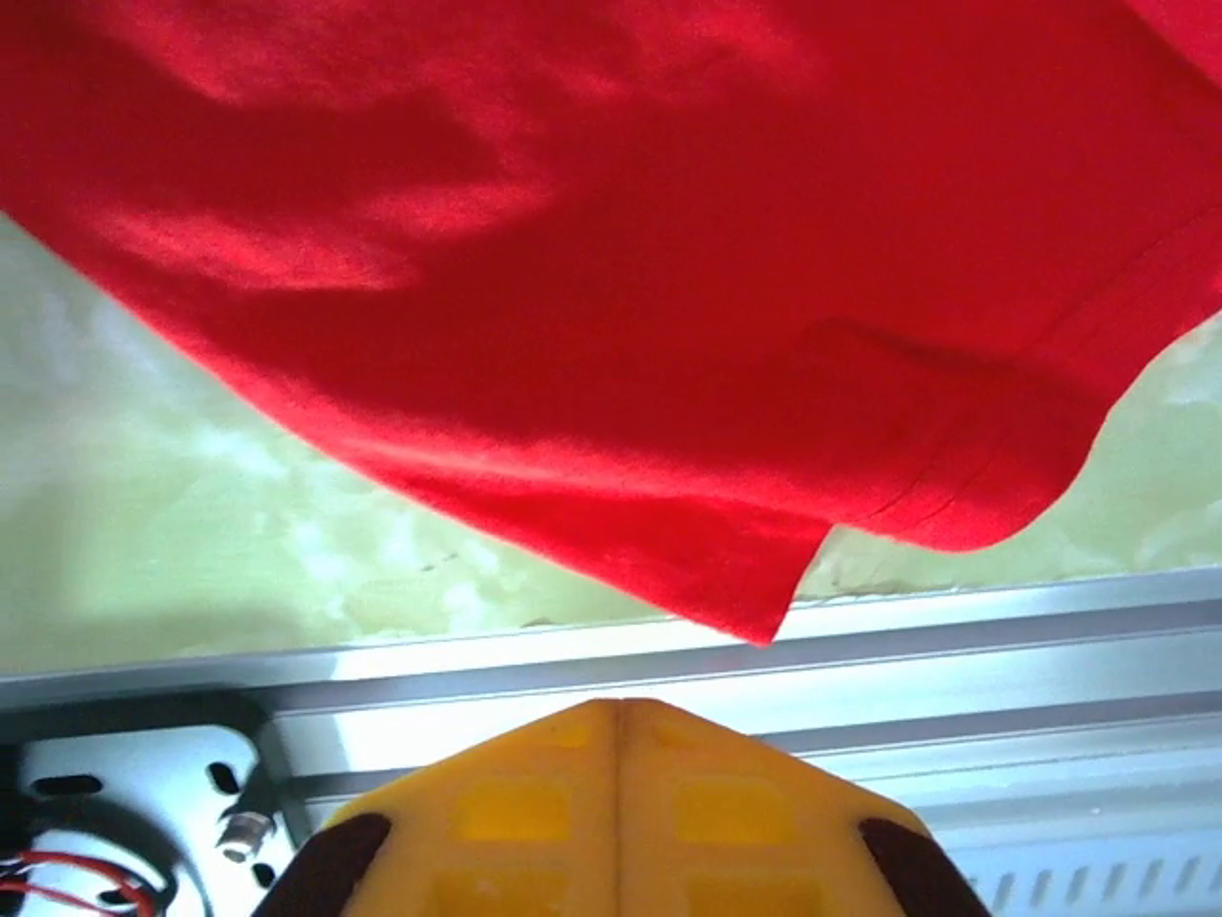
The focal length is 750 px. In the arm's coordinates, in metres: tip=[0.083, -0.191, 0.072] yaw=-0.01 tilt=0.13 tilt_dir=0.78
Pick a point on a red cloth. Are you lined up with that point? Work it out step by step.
Red cloth: at (663, 287)
Where the gripper would land: (595, 489)
Offset right in the image: about 0.013 m
Offset up in the image: about 0.039 m
Image right, in the arm's axes = (cos(yaw), sin(yaw)) = (cos(-0.01), sin(-0.01)) = (1.000, -0.010)
Image up, in the arm's axes = (-sin(yaw), cos(yaw)) = (0.010, 1.000)
Move = offset right * image right + offset up * image up = 0.013 * (1.000, -0.010) + 0.039 * (0.010, 1.000) = (0.013, 0.039) m
New position = tip + move = (0.083, -0.191) + (0.013, 0.039) = (0.096, -0.152) m
Length of the move = sqrt(0.013^2 + 0.039^2) = 0.041 m
Lined up (within 0.02 m)? 0.041 >= 0.02, so no
